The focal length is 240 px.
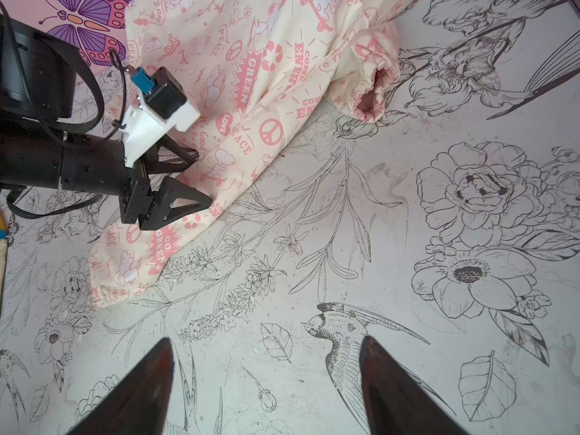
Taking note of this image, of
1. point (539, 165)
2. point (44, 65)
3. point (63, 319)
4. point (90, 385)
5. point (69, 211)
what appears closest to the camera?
point (44, 65)

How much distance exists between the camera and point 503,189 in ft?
0.881

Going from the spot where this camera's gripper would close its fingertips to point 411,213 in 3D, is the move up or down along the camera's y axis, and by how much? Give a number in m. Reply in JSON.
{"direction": "up", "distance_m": 0.053}

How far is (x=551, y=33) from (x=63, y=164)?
514mm

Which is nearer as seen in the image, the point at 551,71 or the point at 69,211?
the point at 551,71

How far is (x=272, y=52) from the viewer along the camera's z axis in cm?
30.1

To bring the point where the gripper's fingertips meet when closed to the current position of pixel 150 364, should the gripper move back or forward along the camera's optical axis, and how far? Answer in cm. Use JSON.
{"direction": "back", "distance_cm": 2.0}

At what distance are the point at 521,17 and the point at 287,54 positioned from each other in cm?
26.4

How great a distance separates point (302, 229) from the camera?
1.029 feet

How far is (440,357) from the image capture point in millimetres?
251

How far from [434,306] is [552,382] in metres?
0.093

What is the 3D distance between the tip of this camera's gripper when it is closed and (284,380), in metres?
0.222

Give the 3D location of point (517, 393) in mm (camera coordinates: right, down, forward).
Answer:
(192, 140, 233)

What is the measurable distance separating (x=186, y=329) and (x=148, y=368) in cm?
28.8

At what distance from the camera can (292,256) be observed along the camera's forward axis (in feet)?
1.014

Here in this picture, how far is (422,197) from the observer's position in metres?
0.286

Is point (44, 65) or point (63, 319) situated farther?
point (63, 319)

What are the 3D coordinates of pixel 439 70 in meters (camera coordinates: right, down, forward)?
(0.177, -0.165, 0.312)

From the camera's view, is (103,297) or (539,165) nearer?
(539,165)

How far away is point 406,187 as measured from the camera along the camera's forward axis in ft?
0.959

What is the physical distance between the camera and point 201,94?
36.4 cm

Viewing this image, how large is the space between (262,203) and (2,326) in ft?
1.892

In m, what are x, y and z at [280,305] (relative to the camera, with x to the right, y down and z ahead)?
(-0.014, 0.099, 0.300)

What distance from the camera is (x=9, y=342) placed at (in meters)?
0.412

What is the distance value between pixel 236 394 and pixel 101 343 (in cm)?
24.1

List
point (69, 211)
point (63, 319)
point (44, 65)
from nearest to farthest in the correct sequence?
point (44, 65) → point (63, 319) → point (69, 211)

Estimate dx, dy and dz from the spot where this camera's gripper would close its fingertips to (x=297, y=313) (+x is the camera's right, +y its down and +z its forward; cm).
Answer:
(1.6, 5.6, 19.8)
